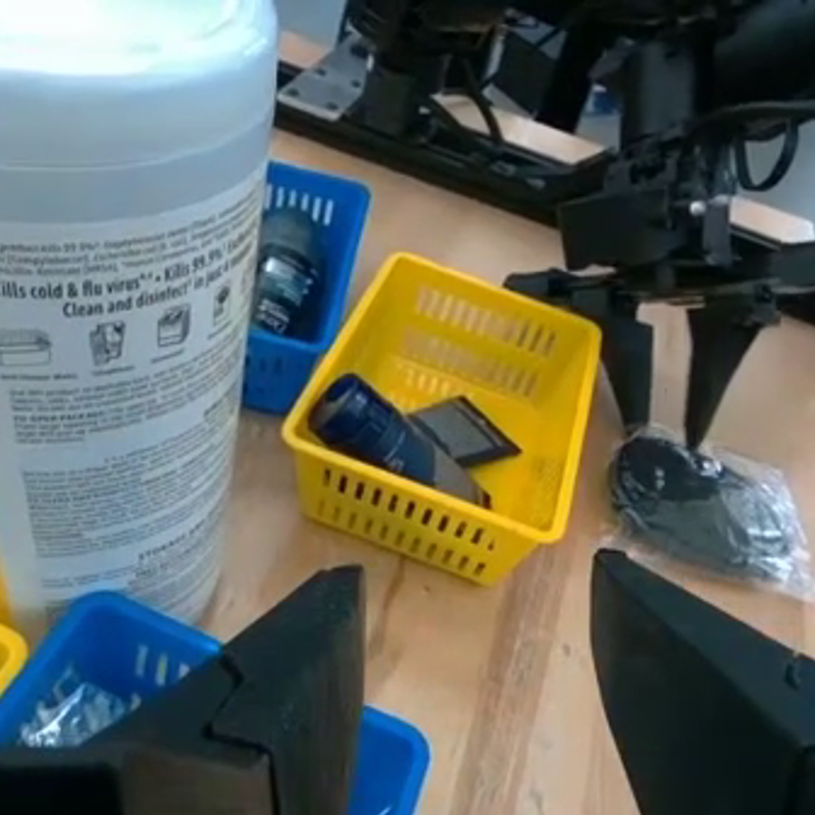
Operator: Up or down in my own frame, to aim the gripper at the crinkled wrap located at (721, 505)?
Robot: down
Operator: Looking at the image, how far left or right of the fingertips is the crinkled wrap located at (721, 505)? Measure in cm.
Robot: 15.2 cm right
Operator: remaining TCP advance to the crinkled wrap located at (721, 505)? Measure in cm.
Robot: 26.6 cm
